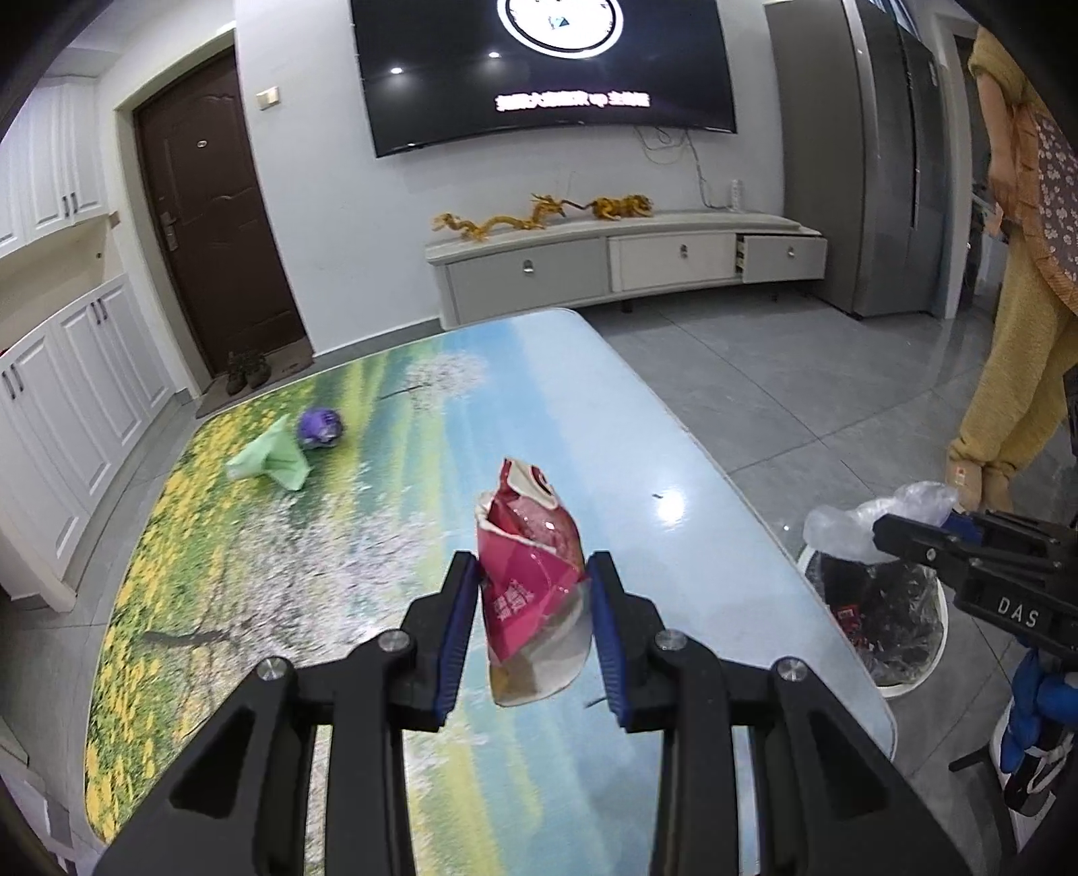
[request] If the red snack wrapper were used as a stand-in for the size of the low white console, would that underestimate or overestimate the size of the low white console?
[reply] underestimate
[request] If someone claimed the red snack wrapper is larger than the low white console, would they be in error?
[reply] yes
[request] Bucketing x into two bins where bin 0 is the left half, which does the green plastic bag at (275, 454) fall in, column 0 or column 1?
[reply] column 0
[request] If paint floods the photo upward from the bottom, does the low white console stay clear of it longer than the red snack wrapper?
[reply] yes
[request] If a waterline drawn on the image rose steadily from its bottom edge, which of the low white console or the red snack wrapper would it reach first?
[reply] the red snack wrapper
